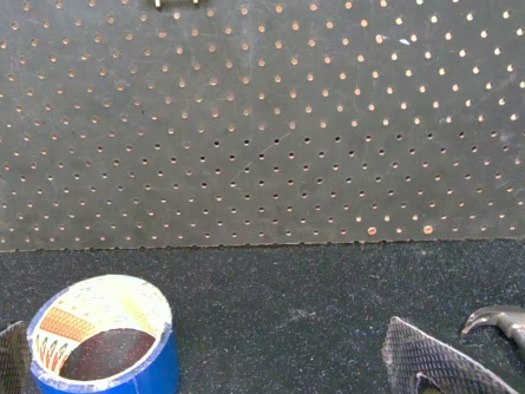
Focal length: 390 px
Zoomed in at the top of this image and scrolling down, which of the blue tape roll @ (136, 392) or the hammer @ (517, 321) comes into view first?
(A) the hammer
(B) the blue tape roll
A
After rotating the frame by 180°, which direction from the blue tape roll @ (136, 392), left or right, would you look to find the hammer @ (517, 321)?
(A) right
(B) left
B
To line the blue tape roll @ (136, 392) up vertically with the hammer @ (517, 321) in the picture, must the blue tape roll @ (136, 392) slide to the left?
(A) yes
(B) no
B
